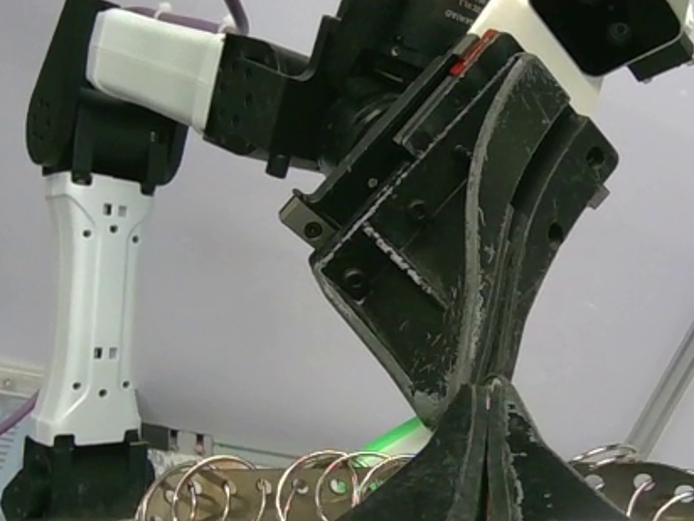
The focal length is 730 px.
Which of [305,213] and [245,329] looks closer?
[305,213]

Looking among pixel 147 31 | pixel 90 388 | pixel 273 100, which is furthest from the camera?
pixel 90 388

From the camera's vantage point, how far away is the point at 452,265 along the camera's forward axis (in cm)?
21.7

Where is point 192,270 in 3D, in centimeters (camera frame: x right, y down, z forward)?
(-16.8, 1.3, 87.4)

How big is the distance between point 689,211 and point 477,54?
0.827 metres

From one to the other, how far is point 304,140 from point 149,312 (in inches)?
22.87

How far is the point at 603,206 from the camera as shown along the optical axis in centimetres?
91.8

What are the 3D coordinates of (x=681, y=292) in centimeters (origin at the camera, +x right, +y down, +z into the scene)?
(48.2, 4.4, 98.7)

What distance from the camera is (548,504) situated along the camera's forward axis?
3.17 inches

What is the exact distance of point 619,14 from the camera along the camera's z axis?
0.235 m

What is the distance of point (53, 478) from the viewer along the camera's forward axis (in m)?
0.545

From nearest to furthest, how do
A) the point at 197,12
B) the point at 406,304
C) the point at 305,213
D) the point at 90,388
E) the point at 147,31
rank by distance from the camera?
the point at 406,304 < the point at 305,213 < the point at 147,31 < the point at 90,388 < the point at 197,12

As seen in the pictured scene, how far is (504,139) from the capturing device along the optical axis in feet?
0.724

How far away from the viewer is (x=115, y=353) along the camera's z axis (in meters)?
0.571

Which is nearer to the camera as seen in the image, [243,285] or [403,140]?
[403,140]

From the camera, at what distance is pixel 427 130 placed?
0.771 ft

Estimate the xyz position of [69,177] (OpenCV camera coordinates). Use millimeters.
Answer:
(-185, -55, 549)

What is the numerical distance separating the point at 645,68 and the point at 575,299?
0.752 meters

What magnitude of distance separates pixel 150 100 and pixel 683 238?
0.752 metres

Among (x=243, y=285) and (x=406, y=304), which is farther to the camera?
(x=243, y=285)

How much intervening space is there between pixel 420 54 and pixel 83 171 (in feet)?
1.057

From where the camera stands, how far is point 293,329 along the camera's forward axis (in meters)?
0.919

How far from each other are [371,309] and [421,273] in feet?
0.064
